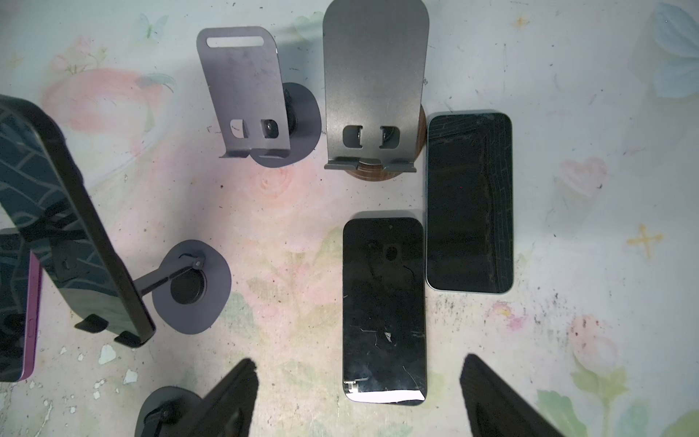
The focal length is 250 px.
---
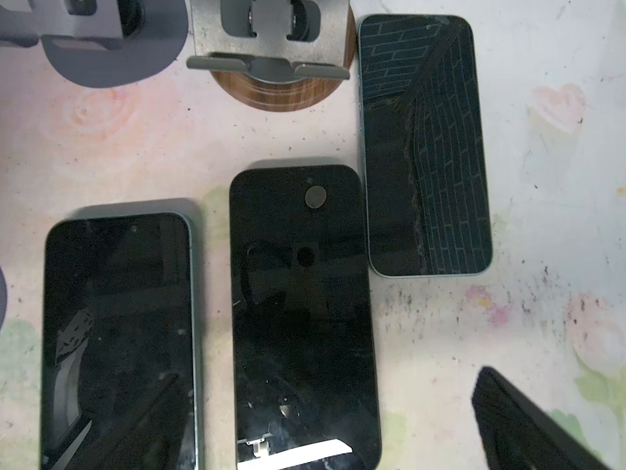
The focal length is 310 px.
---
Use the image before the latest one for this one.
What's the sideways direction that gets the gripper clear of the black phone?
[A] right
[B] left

[B] left

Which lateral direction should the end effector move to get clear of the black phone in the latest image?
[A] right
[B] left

[B] left

